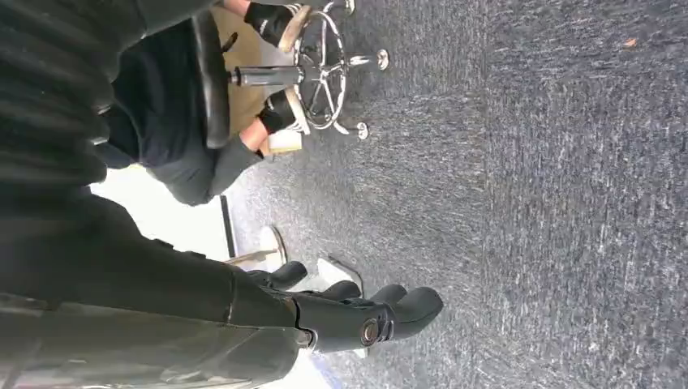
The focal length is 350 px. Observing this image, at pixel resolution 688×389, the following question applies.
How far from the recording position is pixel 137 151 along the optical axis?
76.0 centimetres

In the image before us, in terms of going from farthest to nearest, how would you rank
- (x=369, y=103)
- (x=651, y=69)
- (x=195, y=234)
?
(x=195, y=234)
(x=369, y=103)
(x=651, y=69)

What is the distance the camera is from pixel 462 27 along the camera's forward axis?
27.71 inches

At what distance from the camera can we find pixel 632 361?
55.6 cm

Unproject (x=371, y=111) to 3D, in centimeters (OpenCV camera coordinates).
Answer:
(8.0, -25.4, 103.7)

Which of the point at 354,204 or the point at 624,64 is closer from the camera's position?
the point at 624,64

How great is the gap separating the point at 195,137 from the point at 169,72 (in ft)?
0.535

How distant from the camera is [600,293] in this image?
0.574 m

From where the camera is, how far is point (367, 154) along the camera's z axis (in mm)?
1101

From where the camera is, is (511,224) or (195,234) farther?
(195,234)

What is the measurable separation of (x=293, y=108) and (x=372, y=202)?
1.265ft

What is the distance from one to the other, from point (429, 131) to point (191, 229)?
117.45 inches

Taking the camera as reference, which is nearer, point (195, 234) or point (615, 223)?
point (615, 223)

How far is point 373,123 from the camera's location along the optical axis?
3.409ft

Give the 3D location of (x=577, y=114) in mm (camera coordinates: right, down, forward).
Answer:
(370, -131, 552)

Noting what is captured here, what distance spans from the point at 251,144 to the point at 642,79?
3.246 feet

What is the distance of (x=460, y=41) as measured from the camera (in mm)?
715

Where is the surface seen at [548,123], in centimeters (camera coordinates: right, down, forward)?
(34.7, -12.6, 59.4)

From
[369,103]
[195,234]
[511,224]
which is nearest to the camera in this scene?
[511,224]

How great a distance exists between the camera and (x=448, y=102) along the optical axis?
2.541 ft

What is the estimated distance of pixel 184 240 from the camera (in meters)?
3.273

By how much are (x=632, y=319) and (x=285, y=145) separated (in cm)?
127.9

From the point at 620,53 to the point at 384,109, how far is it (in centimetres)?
56.6
